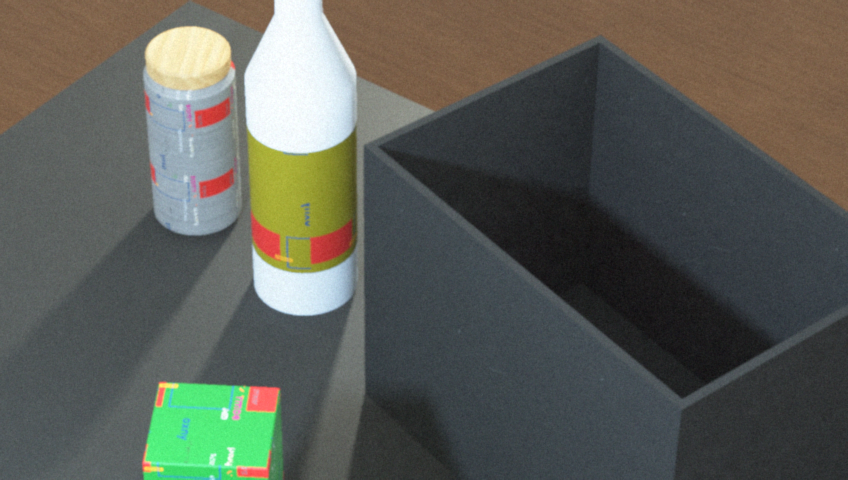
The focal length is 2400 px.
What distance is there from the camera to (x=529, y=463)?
1.52m

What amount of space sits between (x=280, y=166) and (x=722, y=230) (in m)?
0.30

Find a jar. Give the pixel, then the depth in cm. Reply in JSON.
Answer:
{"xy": [192, 131], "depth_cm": 172.6}

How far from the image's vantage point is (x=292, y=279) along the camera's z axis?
171.1 cm

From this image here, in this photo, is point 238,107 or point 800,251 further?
point 238,107

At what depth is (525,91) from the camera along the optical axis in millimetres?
1594

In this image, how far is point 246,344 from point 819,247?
1.409ft

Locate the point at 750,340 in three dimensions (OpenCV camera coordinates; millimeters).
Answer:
(220, 68, 1614)

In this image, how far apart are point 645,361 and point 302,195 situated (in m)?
0.27

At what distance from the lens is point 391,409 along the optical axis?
1649mm

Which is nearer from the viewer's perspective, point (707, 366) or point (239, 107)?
point (707, 366)

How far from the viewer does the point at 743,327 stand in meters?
1.61

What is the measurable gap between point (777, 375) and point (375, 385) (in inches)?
13.81

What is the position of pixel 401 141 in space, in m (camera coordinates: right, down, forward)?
(-0.014, -0.063, 1.541)

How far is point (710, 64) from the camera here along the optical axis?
10.686 feet

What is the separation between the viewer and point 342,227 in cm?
169.4

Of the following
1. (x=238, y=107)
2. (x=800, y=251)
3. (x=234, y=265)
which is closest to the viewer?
(x=800, y=251)

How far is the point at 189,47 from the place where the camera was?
172.1 centimetres
